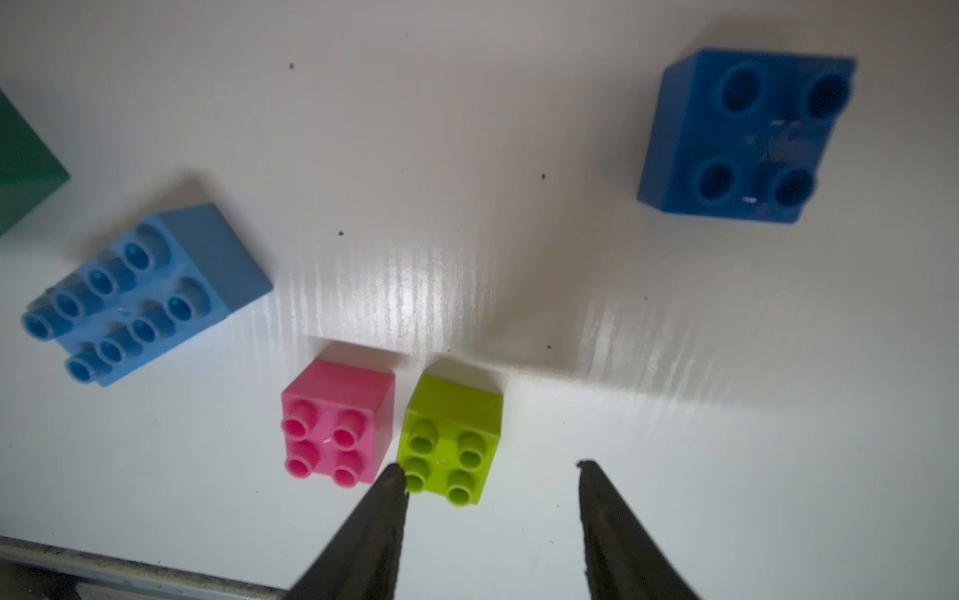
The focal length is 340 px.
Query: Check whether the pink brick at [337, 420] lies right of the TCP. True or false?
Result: False.
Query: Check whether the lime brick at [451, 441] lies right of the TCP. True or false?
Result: False.
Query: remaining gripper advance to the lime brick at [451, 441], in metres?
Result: 0.018m forward.
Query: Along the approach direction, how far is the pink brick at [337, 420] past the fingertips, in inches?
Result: About 0.8in along the axis.
